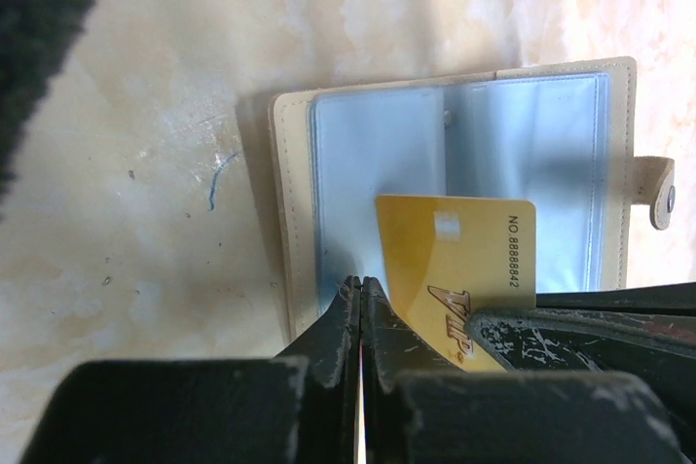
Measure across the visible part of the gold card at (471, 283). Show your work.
Actual size ≈ 5.3 cm
Edges: (388, 282), (534, 285)
Size in pixels = √((534 − 388)² + (285 − 282)²) = 146 px
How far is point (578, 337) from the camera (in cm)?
11.9
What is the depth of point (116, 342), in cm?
11.5
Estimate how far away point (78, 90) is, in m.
0.10
